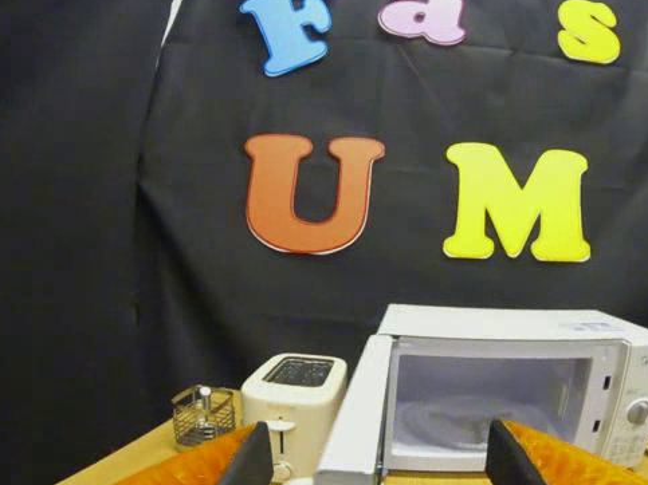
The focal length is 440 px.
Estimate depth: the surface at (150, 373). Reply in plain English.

The depth is 87.5cm.

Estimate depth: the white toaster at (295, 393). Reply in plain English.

The depth is 46.6cm.

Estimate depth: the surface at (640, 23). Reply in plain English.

The depth is 78.3cm.

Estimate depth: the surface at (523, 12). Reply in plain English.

The depth is 84.8cm.

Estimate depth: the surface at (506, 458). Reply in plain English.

The depth is 11.3cm.

